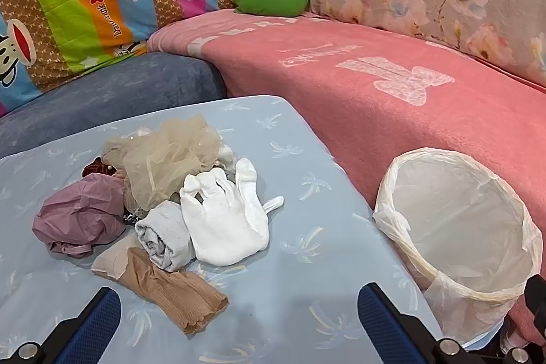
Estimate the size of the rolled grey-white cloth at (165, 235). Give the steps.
Real span ≈ 6.2 cm
Edges: (153, 208), (180, 267)
Span in pixels = sqrt((180 - 153)^2 + (267 - 208)^2) = 65 px
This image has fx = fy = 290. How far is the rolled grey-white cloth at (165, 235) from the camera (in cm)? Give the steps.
Depth = focal length * real span / span in pixels = 290 * 6.2 / 65 = 27.7 cm
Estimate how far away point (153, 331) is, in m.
0.230
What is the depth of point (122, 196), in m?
0.295
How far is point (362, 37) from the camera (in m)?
0.751
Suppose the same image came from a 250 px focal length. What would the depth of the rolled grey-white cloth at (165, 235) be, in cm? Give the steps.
Depth = focal length * real span / span in pixels = 250 * 6.2 / 65 = 23.8 cm
